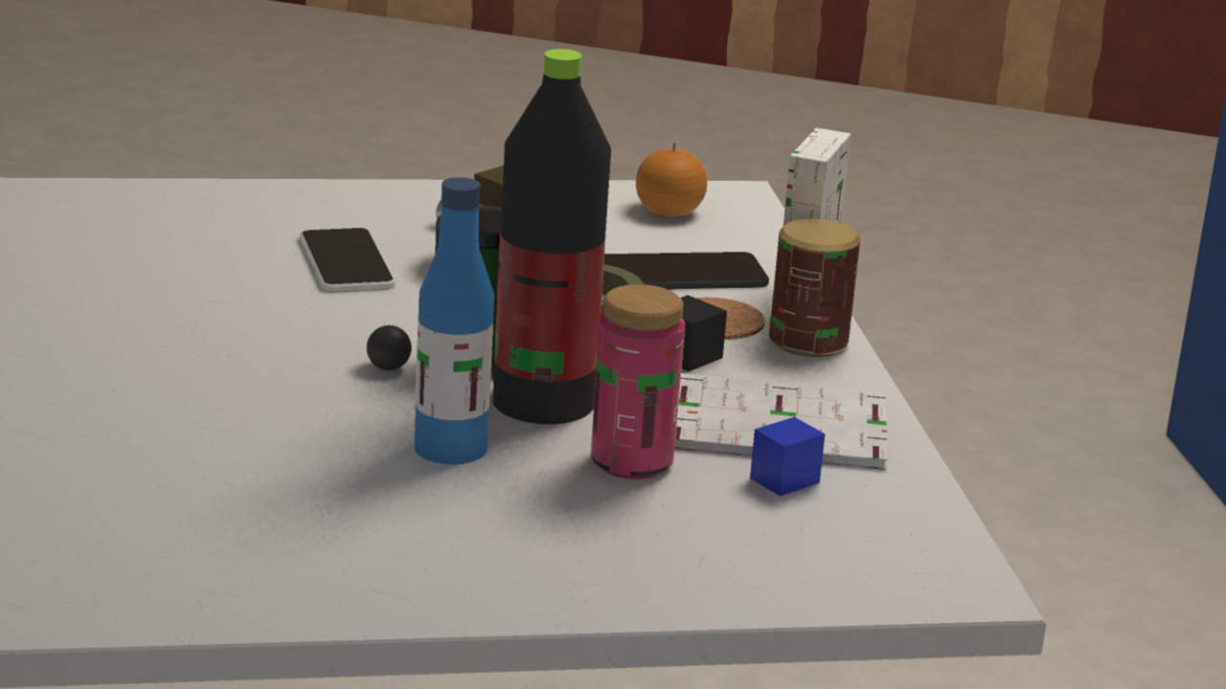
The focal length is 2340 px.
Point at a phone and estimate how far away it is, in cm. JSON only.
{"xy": [347, 259], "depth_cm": 225.7}
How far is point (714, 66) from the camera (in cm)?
544.9
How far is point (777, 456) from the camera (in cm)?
186.9
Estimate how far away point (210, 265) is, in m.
2.243
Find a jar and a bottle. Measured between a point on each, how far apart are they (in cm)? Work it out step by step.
Jar: pixel (637, 381), depth: about 184.6 cm
Bottle: pixel (552, 252), depth: about 190.7 cm
Difference across the image: about 12.5 cm
Depth difference = 190.7 - 184.6 = 6.1 cm
Distance = sqrt(difference across the image^2 + depth difference^2) = sqrt(12.5^2 + 6.1^2) = 13.9 cm
